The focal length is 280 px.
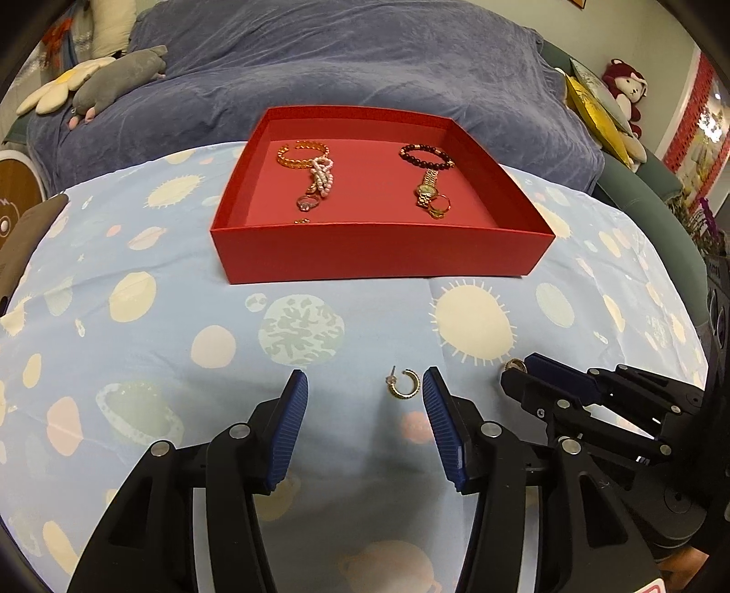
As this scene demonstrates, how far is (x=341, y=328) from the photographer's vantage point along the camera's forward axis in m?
0.17

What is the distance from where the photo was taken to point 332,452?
0.13m

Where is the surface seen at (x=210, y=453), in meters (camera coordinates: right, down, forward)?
(-0.044, 0.041, 0.063)

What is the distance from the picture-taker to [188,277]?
0.571 ft

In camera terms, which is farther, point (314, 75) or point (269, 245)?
point (314, 75)

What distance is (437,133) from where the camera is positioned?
12.66 inches

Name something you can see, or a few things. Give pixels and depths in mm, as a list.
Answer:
- table [137, 329]: 145 mm
- bed [342, 69]: 610 mm

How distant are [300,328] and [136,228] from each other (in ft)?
0.65

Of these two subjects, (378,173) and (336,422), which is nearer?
(336,422)

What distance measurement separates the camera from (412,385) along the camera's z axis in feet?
0.52

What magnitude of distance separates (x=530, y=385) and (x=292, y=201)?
231 millimetres

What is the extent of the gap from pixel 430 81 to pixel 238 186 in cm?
82.5

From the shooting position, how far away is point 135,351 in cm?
13.7

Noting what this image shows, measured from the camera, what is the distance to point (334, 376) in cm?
15.4

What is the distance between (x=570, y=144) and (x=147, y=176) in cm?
121.4

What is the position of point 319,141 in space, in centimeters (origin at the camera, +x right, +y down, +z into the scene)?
(-5.9, -20.8, 30.9)

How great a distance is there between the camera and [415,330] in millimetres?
178

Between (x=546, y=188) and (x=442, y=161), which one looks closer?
(x=442, y=161)
